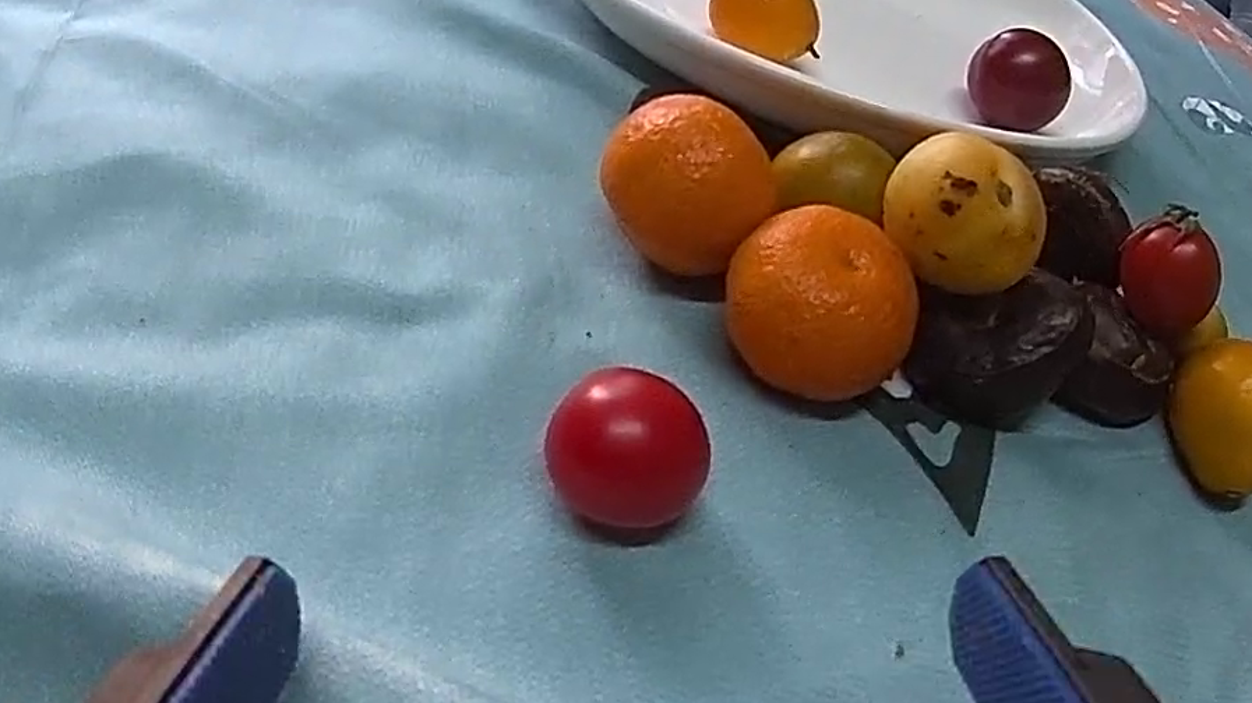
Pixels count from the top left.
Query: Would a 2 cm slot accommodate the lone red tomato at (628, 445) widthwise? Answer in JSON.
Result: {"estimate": false}
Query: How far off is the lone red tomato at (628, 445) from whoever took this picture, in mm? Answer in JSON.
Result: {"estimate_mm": 153}
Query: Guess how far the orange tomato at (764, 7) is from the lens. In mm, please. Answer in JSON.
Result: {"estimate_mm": 280}
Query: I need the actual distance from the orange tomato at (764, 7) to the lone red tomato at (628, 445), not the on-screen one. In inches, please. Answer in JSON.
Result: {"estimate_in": 7.4}
